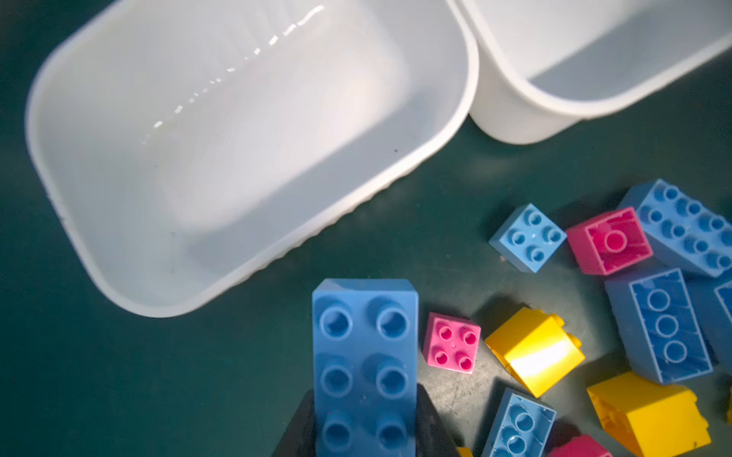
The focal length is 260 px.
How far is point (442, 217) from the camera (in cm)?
19.4
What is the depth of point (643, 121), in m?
0.186
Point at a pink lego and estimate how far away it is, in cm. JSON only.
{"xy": [608, 242], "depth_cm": 17.3}
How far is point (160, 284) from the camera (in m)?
0.172
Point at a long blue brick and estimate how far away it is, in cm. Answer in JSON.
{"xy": [364, 311], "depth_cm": 7.6}
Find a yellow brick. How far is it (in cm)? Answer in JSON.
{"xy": [537, 351], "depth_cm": 16.2}
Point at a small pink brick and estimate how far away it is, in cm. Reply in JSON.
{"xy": [453, 335], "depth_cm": 17.6}
